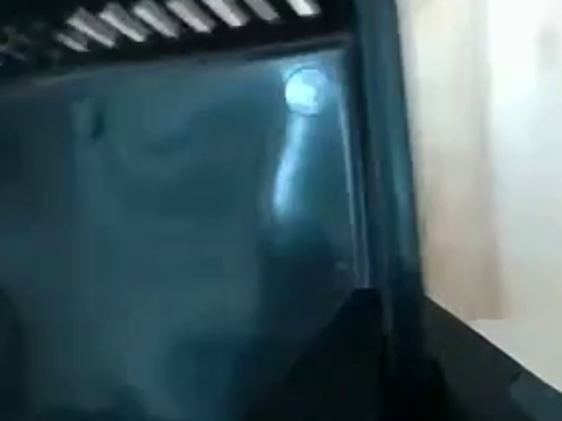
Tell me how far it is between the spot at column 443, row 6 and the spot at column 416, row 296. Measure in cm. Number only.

23.8

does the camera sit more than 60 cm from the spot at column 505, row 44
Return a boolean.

False

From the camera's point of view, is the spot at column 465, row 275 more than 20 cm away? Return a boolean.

True

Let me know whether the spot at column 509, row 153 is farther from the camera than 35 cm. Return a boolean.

False

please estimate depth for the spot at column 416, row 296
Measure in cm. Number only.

8.8

